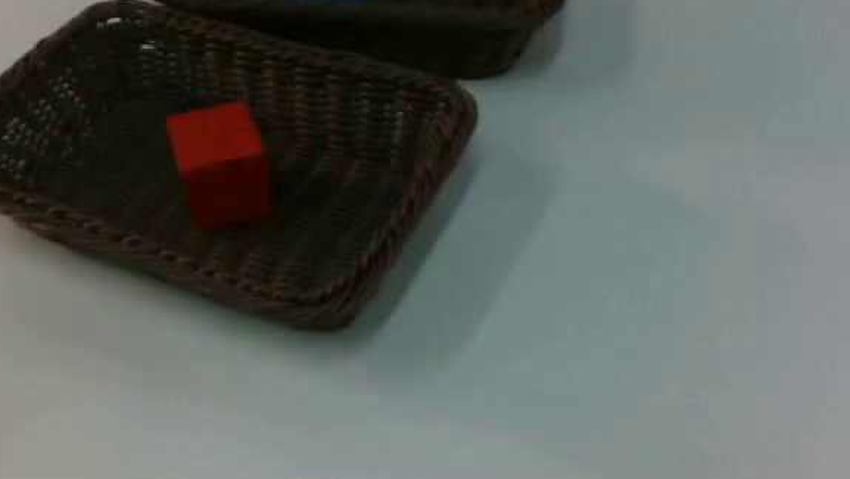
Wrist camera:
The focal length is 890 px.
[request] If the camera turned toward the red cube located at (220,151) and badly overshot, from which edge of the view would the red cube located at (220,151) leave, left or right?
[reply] right
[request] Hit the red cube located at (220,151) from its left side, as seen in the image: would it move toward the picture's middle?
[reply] yes
